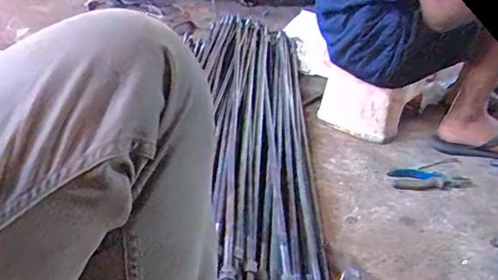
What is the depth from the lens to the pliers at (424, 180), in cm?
102.7
